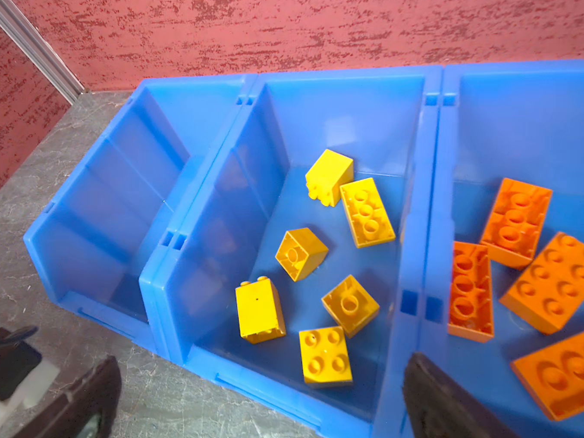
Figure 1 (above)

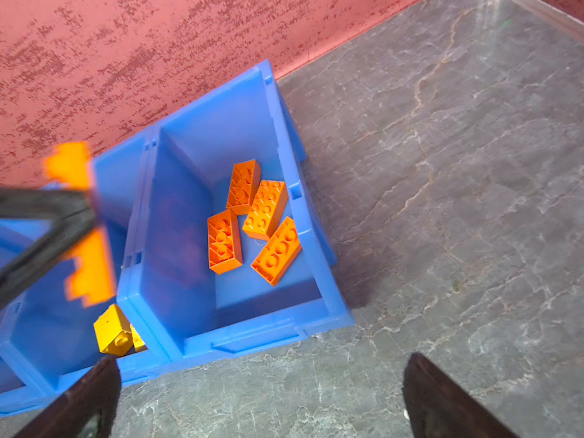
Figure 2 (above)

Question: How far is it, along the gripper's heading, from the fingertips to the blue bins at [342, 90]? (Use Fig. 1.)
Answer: around 198 mm

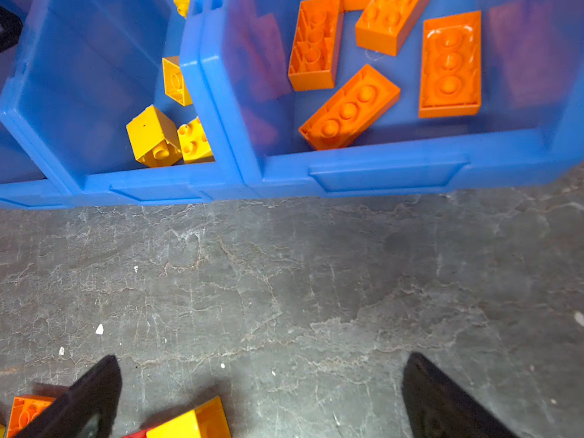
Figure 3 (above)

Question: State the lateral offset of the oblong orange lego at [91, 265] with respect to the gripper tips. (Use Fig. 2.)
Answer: left 68 mm

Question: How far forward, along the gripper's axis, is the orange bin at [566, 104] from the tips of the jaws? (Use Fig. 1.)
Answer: around 137 mm

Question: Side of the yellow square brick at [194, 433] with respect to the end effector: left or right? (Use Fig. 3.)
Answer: left

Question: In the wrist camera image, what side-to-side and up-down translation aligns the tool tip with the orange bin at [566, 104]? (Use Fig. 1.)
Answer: right 207 mm / up 58 mm

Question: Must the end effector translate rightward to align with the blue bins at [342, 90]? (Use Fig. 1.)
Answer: yes

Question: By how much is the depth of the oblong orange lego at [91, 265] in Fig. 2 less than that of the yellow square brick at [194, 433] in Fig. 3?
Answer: 51 mm

